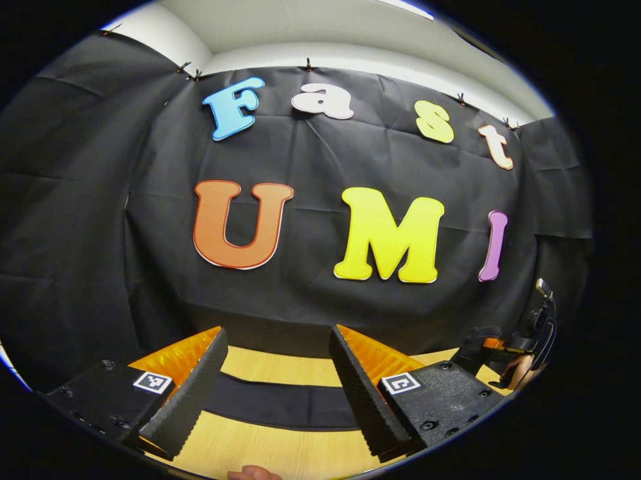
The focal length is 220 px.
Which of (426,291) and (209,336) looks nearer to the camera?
(209,336)

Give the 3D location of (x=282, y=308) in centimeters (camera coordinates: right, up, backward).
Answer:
(-10.6, -22.9, -59.1)

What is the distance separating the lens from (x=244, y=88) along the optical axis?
0.648 m

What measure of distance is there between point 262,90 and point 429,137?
2.247ft

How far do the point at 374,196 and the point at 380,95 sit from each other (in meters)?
0.526

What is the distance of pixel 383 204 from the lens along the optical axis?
61.8cm

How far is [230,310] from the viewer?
0.581 m

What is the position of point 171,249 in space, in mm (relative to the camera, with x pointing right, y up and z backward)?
(-484, -33, -578)

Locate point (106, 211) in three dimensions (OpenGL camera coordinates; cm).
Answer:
(-70.3, 11.7, -43.7)

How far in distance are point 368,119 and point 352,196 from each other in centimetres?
35.6

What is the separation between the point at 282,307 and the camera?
59.1 cm

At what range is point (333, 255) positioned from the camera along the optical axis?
0.607m

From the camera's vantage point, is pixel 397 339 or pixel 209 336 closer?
pixel 209 336

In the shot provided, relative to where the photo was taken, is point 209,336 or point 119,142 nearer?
point 209,336

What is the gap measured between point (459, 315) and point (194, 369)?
2.790 feet

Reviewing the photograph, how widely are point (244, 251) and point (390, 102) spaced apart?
2.766ft

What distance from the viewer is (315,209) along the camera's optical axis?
2.023 ft

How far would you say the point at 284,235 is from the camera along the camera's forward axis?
0.611 meters

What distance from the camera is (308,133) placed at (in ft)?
2.081

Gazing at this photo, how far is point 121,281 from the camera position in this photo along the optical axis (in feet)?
1.628

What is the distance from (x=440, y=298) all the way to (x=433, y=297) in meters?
0.032
